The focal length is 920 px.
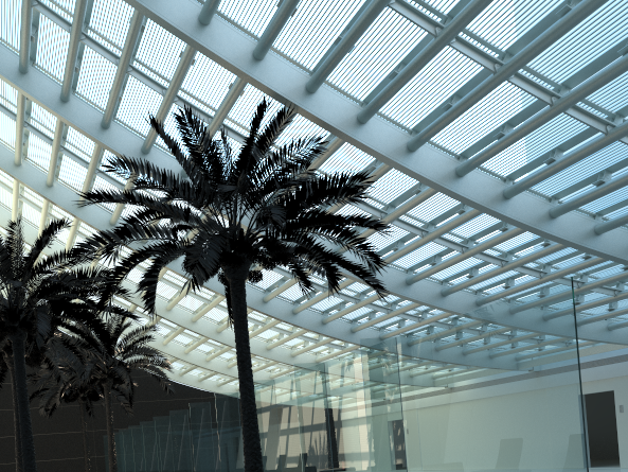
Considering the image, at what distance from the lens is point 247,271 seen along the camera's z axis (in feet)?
49.8

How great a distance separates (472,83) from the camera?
47.3 feet

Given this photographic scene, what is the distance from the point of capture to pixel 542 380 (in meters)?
8.84

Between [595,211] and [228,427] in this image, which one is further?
[228,427]

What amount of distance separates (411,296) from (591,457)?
1590cm

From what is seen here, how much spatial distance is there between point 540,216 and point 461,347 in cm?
680

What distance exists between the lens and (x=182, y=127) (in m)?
15.8

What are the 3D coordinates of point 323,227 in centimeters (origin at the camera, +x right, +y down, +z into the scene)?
(16, -12, 1559)

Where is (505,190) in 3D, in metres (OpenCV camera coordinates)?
(3.29, -0.75, 16.39)

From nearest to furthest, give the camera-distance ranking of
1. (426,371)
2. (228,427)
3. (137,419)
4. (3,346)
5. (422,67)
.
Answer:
(426,371)
(422,67)
(228,427)
(3,346)
(137,419)

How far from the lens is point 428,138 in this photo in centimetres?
1548

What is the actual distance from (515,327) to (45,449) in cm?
3678

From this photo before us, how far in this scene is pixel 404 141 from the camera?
1606 cm

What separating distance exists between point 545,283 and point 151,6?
36.0 feet

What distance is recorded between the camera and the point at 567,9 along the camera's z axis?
39.2ft

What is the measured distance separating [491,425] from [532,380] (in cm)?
95

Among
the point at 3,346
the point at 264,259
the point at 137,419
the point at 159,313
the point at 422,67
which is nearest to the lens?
the point at 422,67

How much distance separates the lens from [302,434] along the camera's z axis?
14.3 m

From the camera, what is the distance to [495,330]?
9.71m

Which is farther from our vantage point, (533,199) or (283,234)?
(533,199)

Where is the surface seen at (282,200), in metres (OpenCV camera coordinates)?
(-0.51, -0.53, 15.26)

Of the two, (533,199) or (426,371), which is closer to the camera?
(426,371)

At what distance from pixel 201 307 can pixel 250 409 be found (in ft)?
58.1
